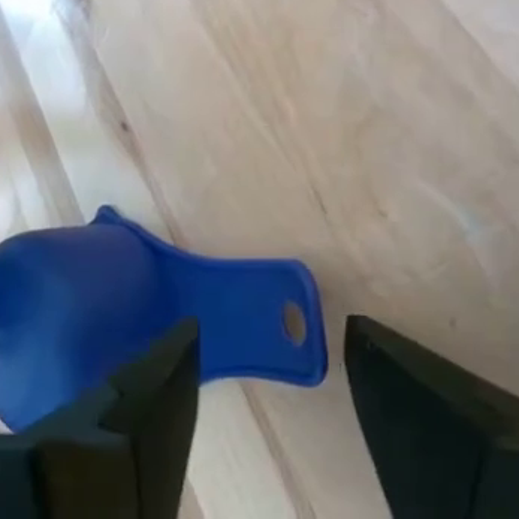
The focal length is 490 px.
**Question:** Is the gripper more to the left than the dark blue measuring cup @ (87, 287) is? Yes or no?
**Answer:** no

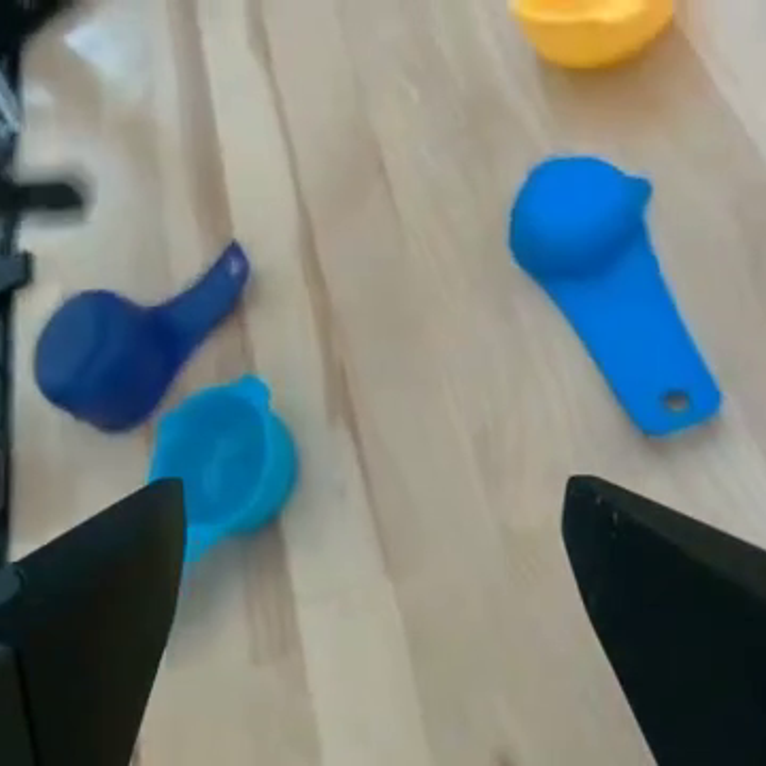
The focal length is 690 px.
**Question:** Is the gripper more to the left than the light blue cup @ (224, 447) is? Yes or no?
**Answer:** no

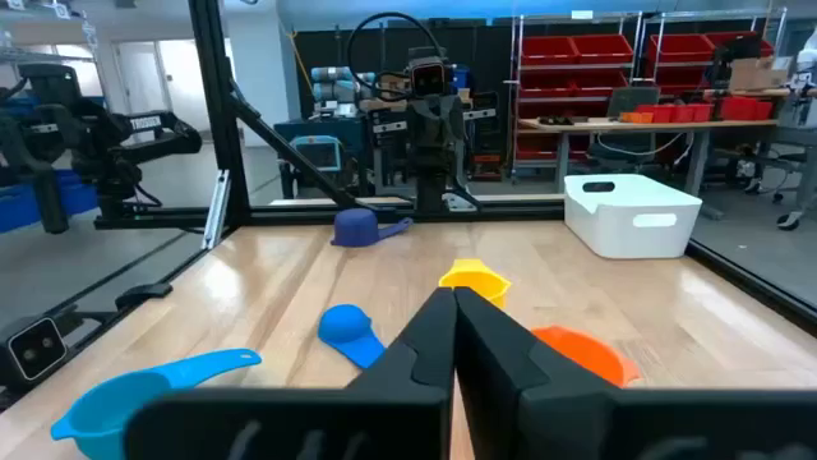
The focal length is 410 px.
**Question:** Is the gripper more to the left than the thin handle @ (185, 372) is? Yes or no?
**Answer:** no

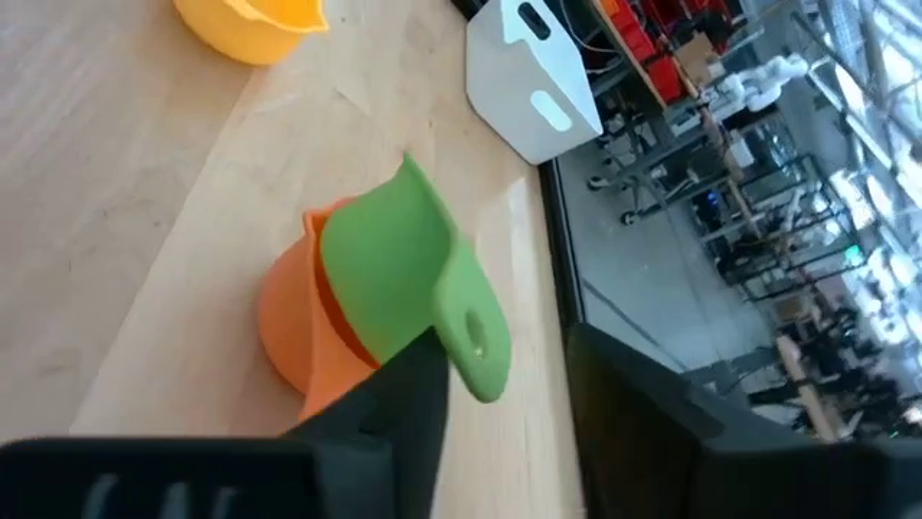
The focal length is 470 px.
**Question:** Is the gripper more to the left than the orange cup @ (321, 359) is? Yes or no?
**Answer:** no

